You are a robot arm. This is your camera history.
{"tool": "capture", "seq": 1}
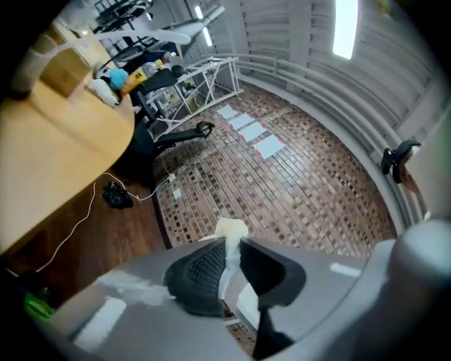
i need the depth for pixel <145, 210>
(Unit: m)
Around 0.976 m.

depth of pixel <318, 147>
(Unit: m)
Around 0.964 m.

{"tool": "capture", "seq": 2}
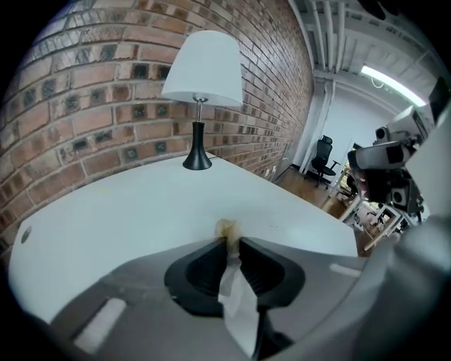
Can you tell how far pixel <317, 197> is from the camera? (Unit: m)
Around 1.691 m.

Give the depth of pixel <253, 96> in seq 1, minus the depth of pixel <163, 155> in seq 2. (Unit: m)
1.167 m.

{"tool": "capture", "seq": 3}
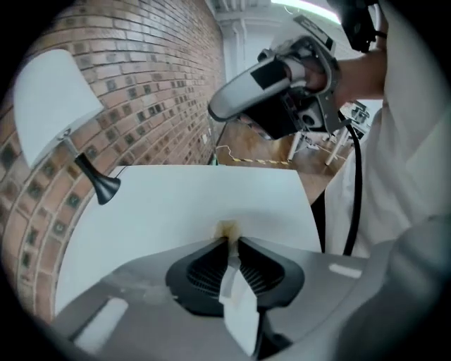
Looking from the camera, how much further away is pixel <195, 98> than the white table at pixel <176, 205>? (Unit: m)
Around 0.668 m.

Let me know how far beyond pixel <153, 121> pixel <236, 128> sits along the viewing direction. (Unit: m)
Around 1.824 m.

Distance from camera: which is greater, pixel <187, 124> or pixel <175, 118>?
Pixel <187, 124>.

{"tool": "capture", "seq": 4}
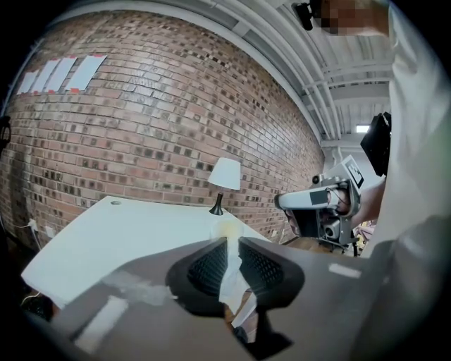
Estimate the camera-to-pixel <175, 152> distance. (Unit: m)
Around 0.613 m.

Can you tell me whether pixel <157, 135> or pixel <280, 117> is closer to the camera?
Pixel <157, 135>.

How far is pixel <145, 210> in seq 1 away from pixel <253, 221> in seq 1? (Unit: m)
Around 1.122 m.

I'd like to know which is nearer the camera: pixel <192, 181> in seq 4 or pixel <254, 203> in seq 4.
Pixel <192, 181> in seq 4.

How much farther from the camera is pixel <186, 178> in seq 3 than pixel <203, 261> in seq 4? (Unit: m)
0.160 m.

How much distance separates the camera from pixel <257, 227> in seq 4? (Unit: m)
Around 1.167 m.

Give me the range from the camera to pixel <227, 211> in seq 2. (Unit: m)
Around 0.199 m.

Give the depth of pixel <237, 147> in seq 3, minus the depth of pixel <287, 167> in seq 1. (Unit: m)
0.749 m.

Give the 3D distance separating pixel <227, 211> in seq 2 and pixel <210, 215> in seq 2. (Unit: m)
Around 0.033 m.

